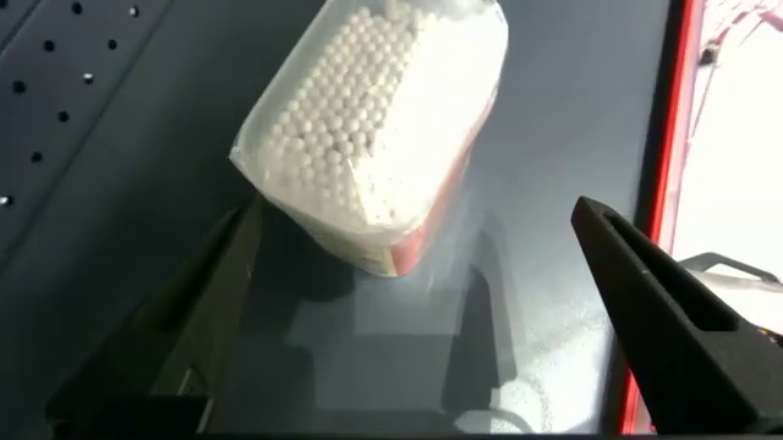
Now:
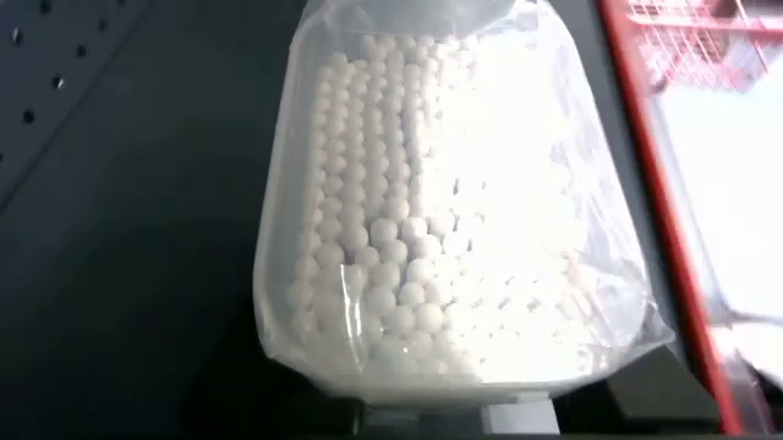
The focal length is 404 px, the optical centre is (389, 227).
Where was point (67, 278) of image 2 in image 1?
[181, 117]
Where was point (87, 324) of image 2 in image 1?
[194, 152]
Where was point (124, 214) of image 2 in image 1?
[221, 75]
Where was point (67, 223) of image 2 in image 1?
[181, 76]
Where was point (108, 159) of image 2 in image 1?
[211, 28]
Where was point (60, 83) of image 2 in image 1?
out of view
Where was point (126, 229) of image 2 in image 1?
[222, 86]
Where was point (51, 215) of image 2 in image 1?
[171, 68]
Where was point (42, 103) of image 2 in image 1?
out of view
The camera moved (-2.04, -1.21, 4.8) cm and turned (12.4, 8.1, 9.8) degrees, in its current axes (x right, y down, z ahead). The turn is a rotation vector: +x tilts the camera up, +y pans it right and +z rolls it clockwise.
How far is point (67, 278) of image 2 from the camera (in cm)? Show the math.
Same point in image 1: (181, 117)
Lens distortion: small
Corrected for the turn = (181, 117) rotated by (-12.4, -8.1, -9.8) degrees = (100, 245)
Shift in x = 100 − 67 = 33 px
Pixels from centre = 100 − 389 = -289 px
Depth = (focal length × move right − pixels from centre × move ahead) / shift = (404 × (-2.04) − (-289) × 4.8) / 33 = (-824.16 − (-1387.2)) / 33 = 563.04 / 33 = 17.1 cm
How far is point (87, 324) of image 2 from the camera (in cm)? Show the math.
Same point in image 1: (194, 152)
Lens distortion: small
Corrected for the turn = (194, 152) rotated by (-12.4, -8.1, -9.8) degrees = (117, 279)
Shift in y = 279 − 324 = -45 px
Pixels from centre = 279 − 227 = 52 px
Depth = (focal length × move down − pixels from centre × move ahead) / shift = (404 × (-1.21) − 52 × 4.8) / (-45) = (-488.84 − 249.6) / (-45) = -738.44 / (-45) = 16.4 cm
